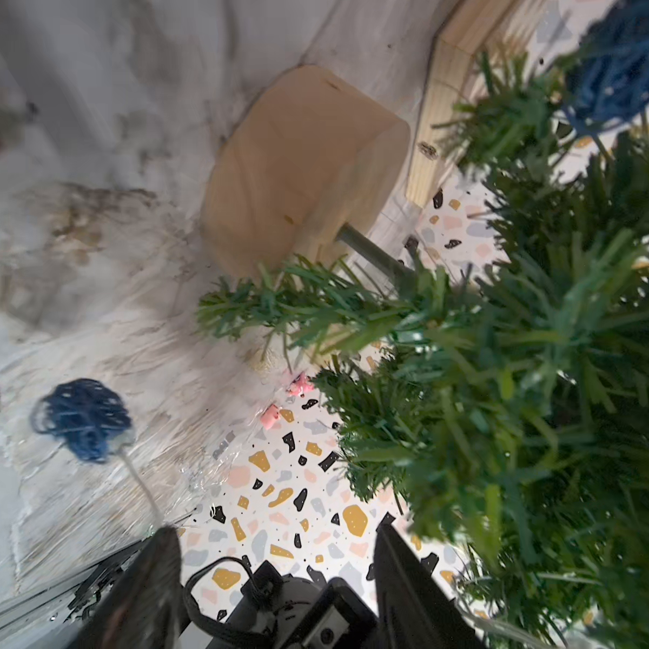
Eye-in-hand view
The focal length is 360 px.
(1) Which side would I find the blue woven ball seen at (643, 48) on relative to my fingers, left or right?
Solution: right
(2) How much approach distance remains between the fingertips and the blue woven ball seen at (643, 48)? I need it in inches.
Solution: 1.5 inches
